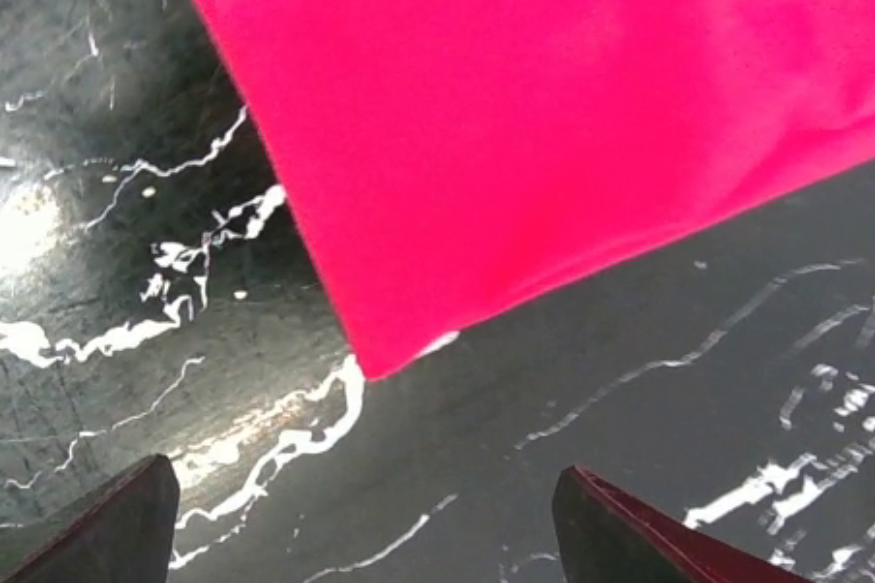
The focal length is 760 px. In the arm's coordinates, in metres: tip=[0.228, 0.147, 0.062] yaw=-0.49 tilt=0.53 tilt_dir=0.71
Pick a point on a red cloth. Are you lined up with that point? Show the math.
Red cloth: at (502, 105)
Spot straight below the gripper: (314, 385)
Error right in the picture ≈ 0.040 m
Error up in the picture ≈ 0.069 m
Picture right, in the arm's axes = (cos(yaw), sin(yaw)) = (cos(-0.49), sin(-0.49)) = (0.882, -0.471)
Picture up, in the arm's axes = (-sin(yaw), cos(yaw)) = (0.471, 0.882)
Move = error right × picture right + error up × picture up = 0.040 × (0.882, -0.471) + 0.069 × (0.471, 0.882) = (0.068, 0.042) m
New position = tip + move = (0.228, 0.147) + (0.068, 0.042) = (0.296, 0.189) m
Distance to move = √(0.068² + 0.042²) = 0.080 m
Lined up (within 0.02 m)? 0.080 ≥ 0.02, so no
